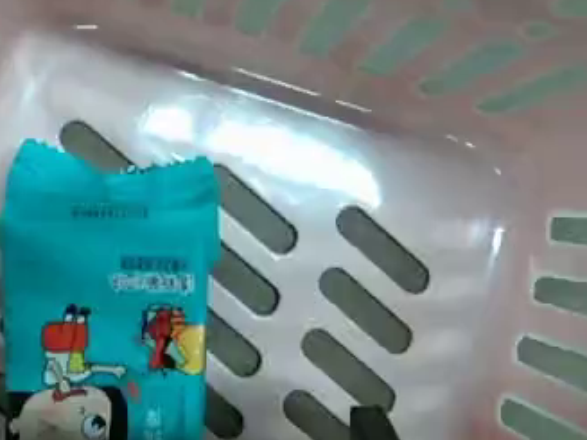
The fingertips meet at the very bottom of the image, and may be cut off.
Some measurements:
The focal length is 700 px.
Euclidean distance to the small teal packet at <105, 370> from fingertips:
2.0 cm
